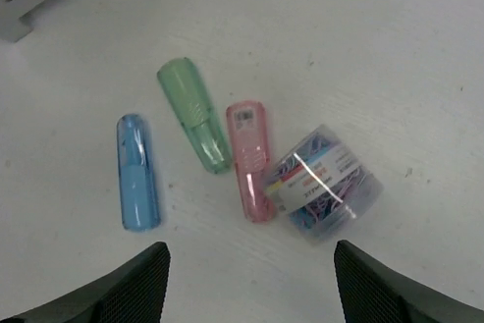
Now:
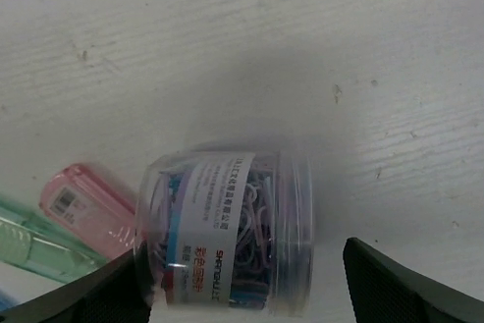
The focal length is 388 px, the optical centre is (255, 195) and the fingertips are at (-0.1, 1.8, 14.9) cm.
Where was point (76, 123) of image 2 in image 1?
[278, 86]
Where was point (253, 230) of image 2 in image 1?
[344, 187]
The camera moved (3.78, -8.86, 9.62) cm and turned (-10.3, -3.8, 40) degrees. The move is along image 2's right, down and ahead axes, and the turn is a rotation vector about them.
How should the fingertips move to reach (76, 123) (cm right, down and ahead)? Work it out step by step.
In image 1: (278, 86)
Lens distortion: small
Without the rotation = (278, 86) rotated by (10.3, 3.8, -40) degrees = (199, 14)
Parallax in x = 199 - 76 = 123 px
Pixels from centre = 199 - 255 = -56 px
Depth = (focal length · move right - pixels from centre · move ahead) / parallax = (388 · 3.78 - (-56) · 9.62) / 123 = (1466.64 - (-538.72)) / 123 = 2005.36 / 123 = 16.3 cm
Right of the camera = (x - centre x) · depth / focal length = (76 - 255) · 16.3 / 388 = -7.5 cm
Down from the camera = (y - centre y) · depth / focal length = (123 - 195) · 16.3 / 388 = -3.0 cm
From the fingertips = (right, down, depth) - fingertips = (-7.5, -3.0, 16.3) - (-0.1, 1.8, 14.9) = (-7.4, -4.8, 1.4) cm
Is that point where the fingertips would close? no
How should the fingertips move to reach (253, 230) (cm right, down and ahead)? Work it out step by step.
In image 1: (344, 187)
Lens distortion: small
Without the rotation = (344, 187) rotated by (10.3, 3.8, -40) degrees = (321, 53)
Parallax in y = 53 - 230 = -177 px
Pixels from centre = 53 - 195 = -142 px
Depth = (focal length · move down - pixels from centre · move ahead) / parallax = (388 · (-8.86) - (-142) · 9.62) / (-177) = (-3437.68 - (-1366.04)) / (-177) = -2071.64 / (-177) = 11.7 cm
Right of the camera = (x - centre x) · depth / focal length = (253 - 255) · 11.7 / 388 = -0.1 cm
Down from the camera = (y - centre y) · depth / focal length = (230 - 195) · 11.7 / 388 = 1.1 cm
From the fingertips = (right, down, depth) - fingertips = (-0.1, 1.1, 11.7) - (-0.1, 1.8, 14.9) = (0.0, -0.7, -3.2) cm
Is that point where the fingertips would close? no
